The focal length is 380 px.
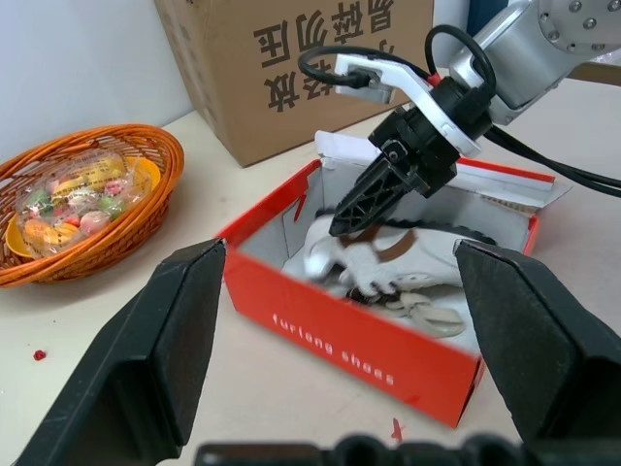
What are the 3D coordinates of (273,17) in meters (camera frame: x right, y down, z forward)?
(-0.044, -0.259, 0.456)

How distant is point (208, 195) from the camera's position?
50.7 cm

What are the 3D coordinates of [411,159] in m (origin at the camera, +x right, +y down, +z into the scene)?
(0.069, -0.050, 0.259)

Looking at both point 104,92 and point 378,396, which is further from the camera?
point 104,92

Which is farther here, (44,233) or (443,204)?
(44,233)

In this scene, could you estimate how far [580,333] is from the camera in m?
0.062

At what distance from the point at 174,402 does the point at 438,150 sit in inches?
9.14

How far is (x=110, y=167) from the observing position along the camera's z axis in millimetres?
483

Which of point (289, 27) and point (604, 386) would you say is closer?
point (604, 386)

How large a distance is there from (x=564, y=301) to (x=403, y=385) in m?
0.205

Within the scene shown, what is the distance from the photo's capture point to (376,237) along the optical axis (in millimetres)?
321

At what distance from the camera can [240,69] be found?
470mm

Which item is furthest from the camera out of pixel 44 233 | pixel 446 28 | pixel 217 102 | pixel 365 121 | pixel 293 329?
pixel 365 121

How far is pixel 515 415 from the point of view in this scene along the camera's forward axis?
7.5cm

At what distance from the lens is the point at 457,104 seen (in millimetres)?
241

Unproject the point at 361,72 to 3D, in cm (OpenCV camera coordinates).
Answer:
(3.4, -10.7, 25.3)

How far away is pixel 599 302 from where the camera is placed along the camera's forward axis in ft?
0.996

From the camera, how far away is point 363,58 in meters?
0.251

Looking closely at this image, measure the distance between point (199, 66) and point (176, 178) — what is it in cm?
16.0

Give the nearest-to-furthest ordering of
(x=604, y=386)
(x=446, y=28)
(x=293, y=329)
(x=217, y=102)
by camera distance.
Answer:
(x=604, y=386)
(x=446, y=28)
(x=293, y=329)
(x=217, y=102)

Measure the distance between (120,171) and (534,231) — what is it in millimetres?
455

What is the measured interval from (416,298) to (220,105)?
34.4cm

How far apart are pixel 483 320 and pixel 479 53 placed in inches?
7.84
